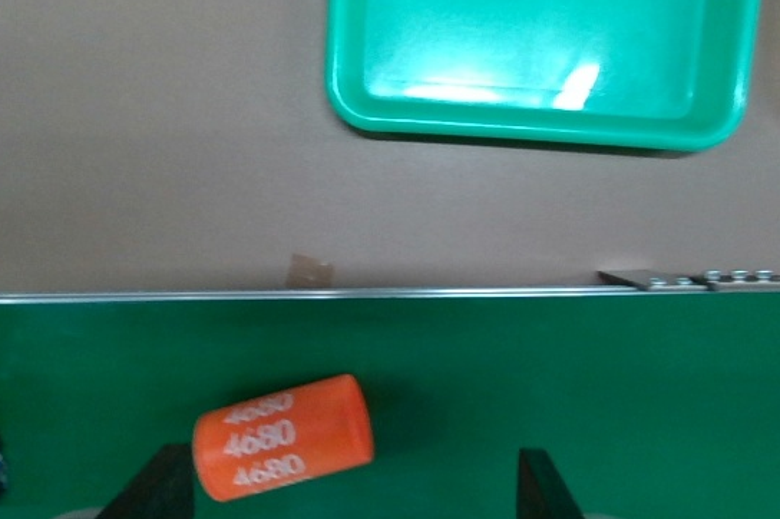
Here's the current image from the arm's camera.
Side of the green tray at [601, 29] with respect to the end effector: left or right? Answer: Right
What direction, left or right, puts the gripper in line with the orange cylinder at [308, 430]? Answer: Left
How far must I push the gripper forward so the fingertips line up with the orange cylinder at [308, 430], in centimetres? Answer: 9.0 centimetres
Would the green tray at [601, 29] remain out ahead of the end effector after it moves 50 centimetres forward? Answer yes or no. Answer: No
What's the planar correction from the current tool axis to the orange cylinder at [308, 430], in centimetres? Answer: Left by 2.9 centimetres, then down by 3.0 centimetres
